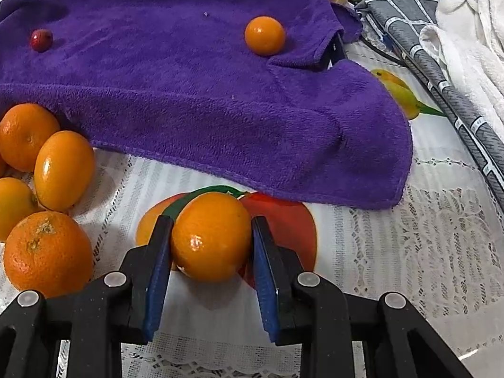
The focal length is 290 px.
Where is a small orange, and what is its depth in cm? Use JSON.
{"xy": [265, 34], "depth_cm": 20.0}
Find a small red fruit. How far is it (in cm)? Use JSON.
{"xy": [41, 39], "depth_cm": 22.7}
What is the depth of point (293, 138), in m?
0.13
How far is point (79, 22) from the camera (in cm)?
27.5
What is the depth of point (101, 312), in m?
0.06
